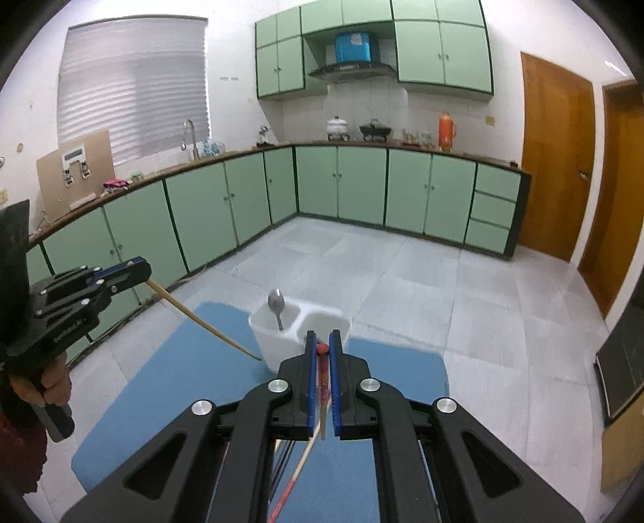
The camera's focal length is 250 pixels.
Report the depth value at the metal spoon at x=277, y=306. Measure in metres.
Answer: 0.40
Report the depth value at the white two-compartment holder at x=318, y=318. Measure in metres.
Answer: 0.38
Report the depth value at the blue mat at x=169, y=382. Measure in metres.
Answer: 0.39
